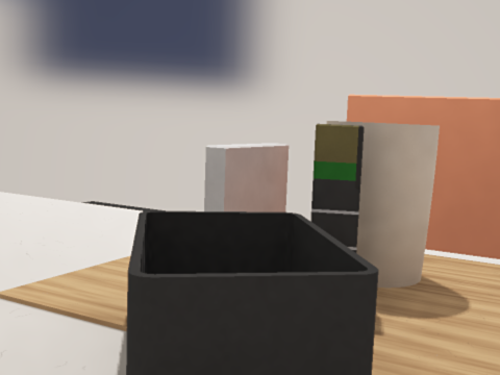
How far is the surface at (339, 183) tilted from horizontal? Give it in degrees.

90 degrees

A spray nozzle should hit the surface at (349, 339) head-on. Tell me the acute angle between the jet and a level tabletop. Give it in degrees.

0 degrees

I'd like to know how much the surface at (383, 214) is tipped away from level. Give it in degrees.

87 degrees

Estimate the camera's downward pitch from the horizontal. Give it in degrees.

7 degrees

